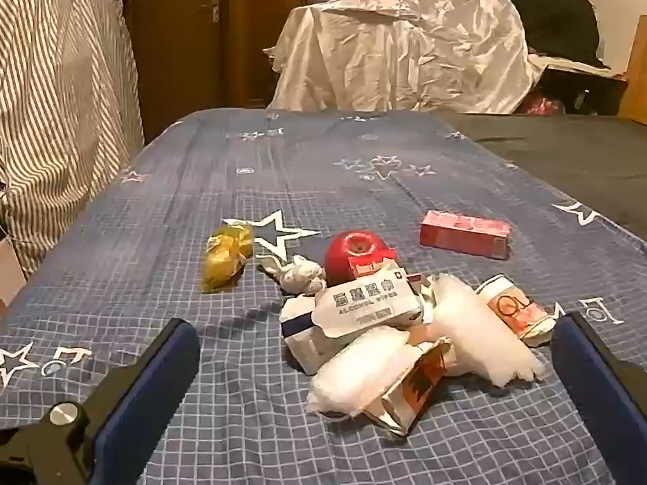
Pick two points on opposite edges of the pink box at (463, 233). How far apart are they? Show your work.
Real size ≈ 12.9 cm
Endpoints: (421, 226), (509, 241)
Size in pixels = √((509 - 421)² + (241 - 226)²) = 89 px
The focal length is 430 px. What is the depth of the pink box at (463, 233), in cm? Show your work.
Distance from the camera = focal length × real size / size in pixels = 430 × 12.9 / 89 = 62.3 cm
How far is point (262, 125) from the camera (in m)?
1.19
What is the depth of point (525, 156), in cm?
110.0
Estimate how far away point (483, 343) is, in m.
0.35
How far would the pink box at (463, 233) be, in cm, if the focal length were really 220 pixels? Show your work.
Distance from the camera = focal length × real size / size in pixels = 220 × 12.9 / 89 = 31.9 cm
